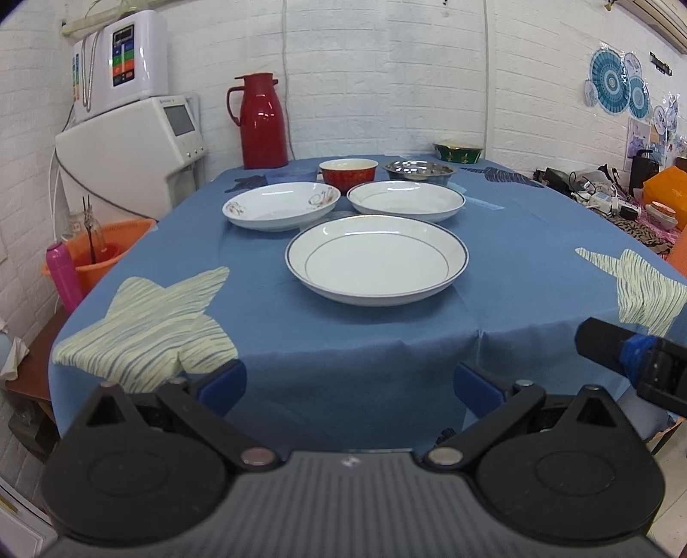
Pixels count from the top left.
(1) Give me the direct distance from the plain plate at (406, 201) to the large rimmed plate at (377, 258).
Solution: roughly 209 mm
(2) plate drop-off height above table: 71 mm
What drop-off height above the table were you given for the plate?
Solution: The drop-off height I was given is 71 mm.
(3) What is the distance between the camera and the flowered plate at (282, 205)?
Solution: roughly 514 mm
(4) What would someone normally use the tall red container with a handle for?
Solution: It is normally used for holding and pouring drinks.
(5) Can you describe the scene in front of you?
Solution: I see a table with a blue cloth on it, set with white plates, some bowls and a red jug, in a room with white brick walls. White appliances are stacked to the left, and assorted items are piled on the right. My black gripper is visible at the bottom of the view.
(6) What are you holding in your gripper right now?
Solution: My gripper isn't holding anything.
